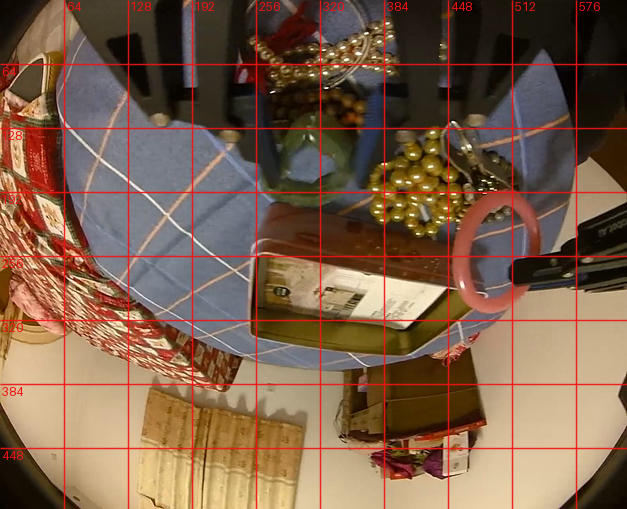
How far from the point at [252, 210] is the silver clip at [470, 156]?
roughly 0.161 m
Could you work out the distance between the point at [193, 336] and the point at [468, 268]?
roughly 0.441 m
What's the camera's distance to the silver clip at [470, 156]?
0.125 m or so.
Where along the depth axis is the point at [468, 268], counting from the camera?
0.119 m, roughly.
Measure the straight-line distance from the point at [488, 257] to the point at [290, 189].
roughly 0.203 m
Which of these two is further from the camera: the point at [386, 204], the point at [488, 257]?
The point at [488, 257] is the more distant one.
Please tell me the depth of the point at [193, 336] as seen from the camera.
Depth: 0.376 m.
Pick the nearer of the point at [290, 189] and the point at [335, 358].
The point at [290, 189] is the nearer one.
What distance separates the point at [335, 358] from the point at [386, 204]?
They're about 0.327 m apart.
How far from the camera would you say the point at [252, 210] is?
0.181 m from the camera.
